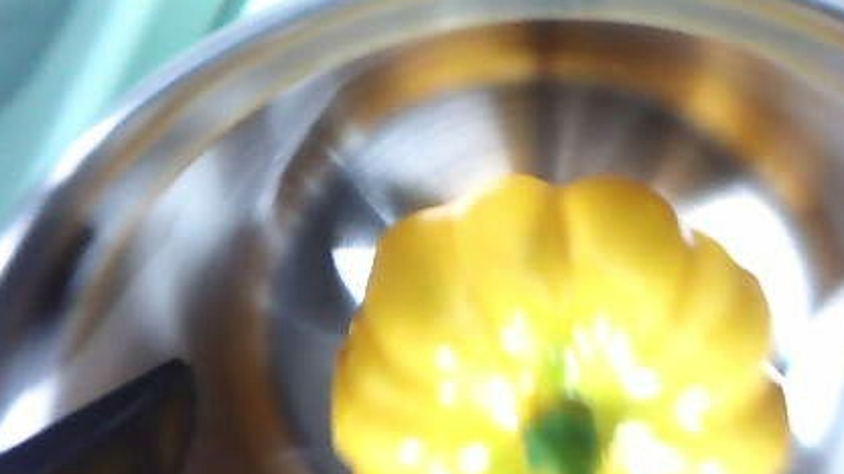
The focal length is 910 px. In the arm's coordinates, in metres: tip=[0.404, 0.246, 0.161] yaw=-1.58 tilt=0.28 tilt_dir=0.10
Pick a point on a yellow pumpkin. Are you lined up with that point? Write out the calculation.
Yellow pumpkin: at (554, 396)
Where the gripper would land: (540, 353)
Error right in the picture ≈ 0.002 m
Error up in the picture ≈ -0.006 m
Picture right, in the arm's axes = (cos(yaw), sin(yaw)) = (cos(-1.58), sin(-1.58)) = (-0.009, -1.000)
Picture up, in the arm's axes = (-sin(yaw), cos(yaw)) = (1.000, -0.009)
Move = error right · picture right + error up · picture up = 0.002 · (-0.009, -1.000) + (-0.006) · (1.000, -0.009) = (-0.006, -0.002) m
New position = tip + move = (0.404, 0.246) + (-0.006, -0.002) = (0.398, 0.244) m
Length of the move = √((-0.006)² + (-0.002)²) = 0.006 m
Lined up (within 0.02 m)? 0.006 < 0.02, so yes
